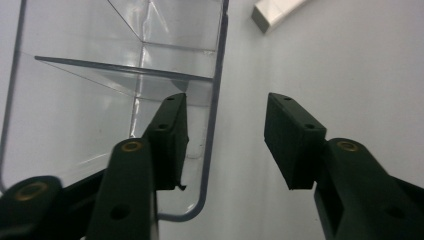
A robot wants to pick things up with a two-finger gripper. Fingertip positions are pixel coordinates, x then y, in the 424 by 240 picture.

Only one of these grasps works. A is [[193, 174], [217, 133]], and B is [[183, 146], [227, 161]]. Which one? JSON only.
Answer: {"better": "B", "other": "finger_hits_object"}

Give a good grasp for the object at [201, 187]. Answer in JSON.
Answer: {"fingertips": [[170, 146], [234, 178]]}

